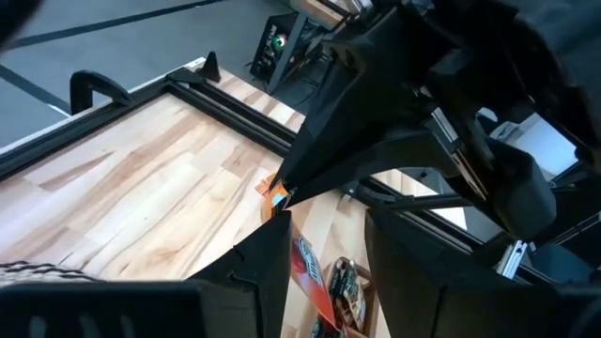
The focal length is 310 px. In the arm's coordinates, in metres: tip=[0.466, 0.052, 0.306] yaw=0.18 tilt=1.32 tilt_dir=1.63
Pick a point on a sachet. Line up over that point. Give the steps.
Sachet: at (302, 258)
Where the gripper would land: (295, 272)
Offset right in the picture ≈ 0.002 m
Offset up in the picture ≈ 0.008 m
Picture right, in the arm's axes = (cos(yaw), sin(yaw)) = (cos(0.18), sin(0.18)) = (0.984, 0.179)
Picture up, in the arm's axes = (-sin(yaw), cos(yaw)) = (-0.179, 0.984)
Move = offset right × picture right + offset up × picture up = 0.002 × (0.984, 0.179) + 0.008 × (-0.179, 0.984) = (0.001, 0.008) m
New position = tip + move = (0.466, 0.052) + (0.001, 0.008) = (0.467, 0.060) m
Distance to move = √(0.001² + 0.008²) = 0.008 m
Lined up to begin with (within 0.02 m)? 0.008 < 0.02, so yes
